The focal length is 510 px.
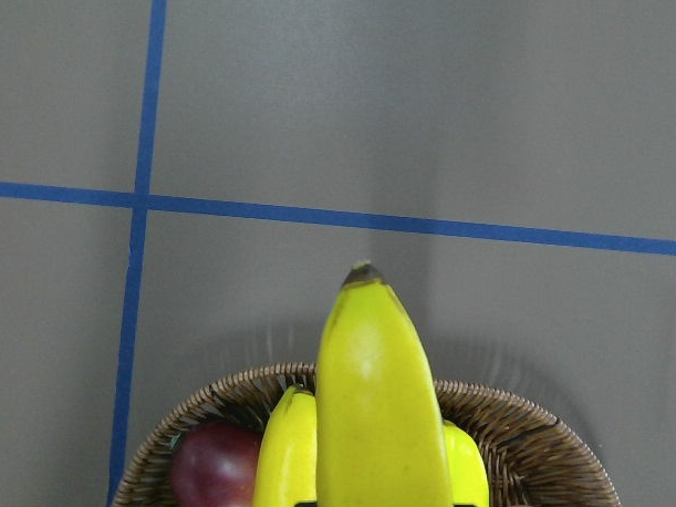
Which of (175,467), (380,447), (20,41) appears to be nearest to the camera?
(380,447)

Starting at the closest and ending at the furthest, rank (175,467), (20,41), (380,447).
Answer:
(380,447), (175,467), (20,41)

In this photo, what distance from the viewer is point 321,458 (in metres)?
0.14

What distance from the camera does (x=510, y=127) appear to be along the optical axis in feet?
1.15

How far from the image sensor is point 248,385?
310 mm

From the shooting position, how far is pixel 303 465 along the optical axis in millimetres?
262

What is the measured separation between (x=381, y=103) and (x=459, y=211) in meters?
0.09

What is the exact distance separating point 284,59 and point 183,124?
82mm

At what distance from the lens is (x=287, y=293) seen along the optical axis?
0.35m

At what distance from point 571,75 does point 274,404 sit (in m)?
0.30

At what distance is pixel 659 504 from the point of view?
0.35m

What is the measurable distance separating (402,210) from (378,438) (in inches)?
9.12

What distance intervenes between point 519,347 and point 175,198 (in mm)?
257

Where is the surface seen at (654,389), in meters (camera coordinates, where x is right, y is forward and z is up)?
(0.220, 0.353, -0.094)

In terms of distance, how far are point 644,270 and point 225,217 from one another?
11.50 inches

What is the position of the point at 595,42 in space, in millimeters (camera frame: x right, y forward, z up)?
(178, 351, 146)

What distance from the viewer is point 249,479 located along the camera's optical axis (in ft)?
0.94

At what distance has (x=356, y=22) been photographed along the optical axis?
1.147 feet

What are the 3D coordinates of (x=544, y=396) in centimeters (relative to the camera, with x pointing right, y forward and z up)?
(14.3, 35.1, -9.9)

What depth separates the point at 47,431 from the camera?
1.137 feet

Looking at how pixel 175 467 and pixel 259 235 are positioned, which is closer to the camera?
pixel 175 467

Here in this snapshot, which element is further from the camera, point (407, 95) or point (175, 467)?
point (407, 95)

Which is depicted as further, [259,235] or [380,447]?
[259,235]
